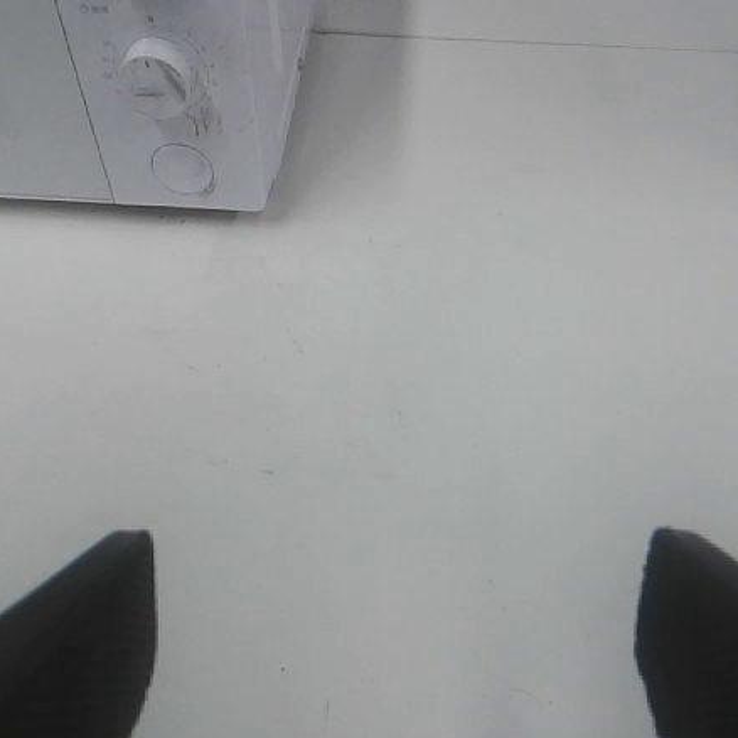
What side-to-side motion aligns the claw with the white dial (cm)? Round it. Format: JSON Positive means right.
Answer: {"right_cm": -11}
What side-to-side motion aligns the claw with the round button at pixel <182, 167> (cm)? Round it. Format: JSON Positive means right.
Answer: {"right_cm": -12}
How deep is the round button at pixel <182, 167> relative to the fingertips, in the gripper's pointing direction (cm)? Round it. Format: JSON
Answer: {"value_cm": 41}
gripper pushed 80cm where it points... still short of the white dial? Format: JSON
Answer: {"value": false}
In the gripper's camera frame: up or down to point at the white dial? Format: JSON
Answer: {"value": "up"}
